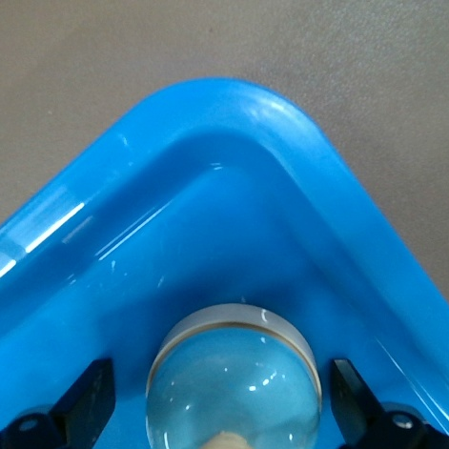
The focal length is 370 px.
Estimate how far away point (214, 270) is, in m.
0.14
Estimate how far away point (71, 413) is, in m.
0.11
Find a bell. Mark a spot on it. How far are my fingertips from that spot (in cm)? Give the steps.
Where the fingertips would meet: pixel (221, 364), depth ~ 16.4 cm
Bell: pixel (234, 381), depth ~ 11.0 cm
Forward = object depth - fingertip depth = 11.0 - 16.4 = -5.4 cm
Right of the fingertips ~ 0.7 cm
Down from the fingertips ~ -1.4 cm
Distance = sqrt(forward**2 + right**2 + down**2) = sqrt((-5.4)**2 + 0.7**2 + (-1.4)**2) = 5.6 cm
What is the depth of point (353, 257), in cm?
10.6
